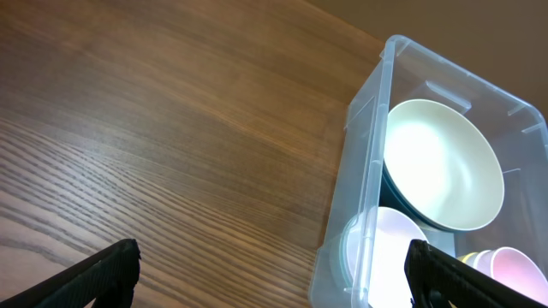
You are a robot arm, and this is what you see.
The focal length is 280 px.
**Question:** Hey, is the pink cup at (503, 263) within 20 cm of your fingertips right now? Yes or no?
**Answer:** no

